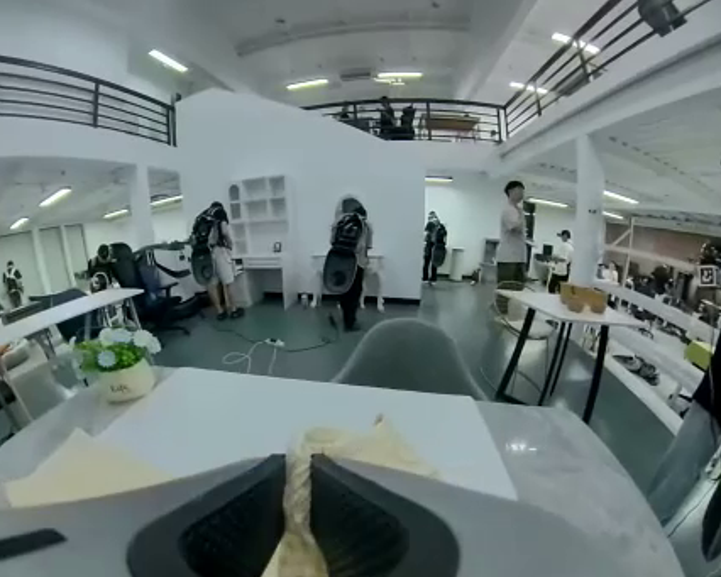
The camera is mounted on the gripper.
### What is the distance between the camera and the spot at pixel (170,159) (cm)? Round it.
348 centimetres

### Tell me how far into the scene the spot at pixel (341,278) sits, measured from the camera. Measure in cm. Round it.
246 centimetres

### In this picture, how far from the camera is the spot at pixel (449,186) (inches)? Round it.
220 inches

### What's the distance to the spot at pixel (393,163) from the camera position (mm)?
3594 millimetres

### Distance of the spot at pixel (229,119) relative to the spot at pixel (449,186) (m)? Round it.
4.48 metres

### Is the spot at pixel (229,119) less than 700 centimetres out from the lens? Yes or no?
yes

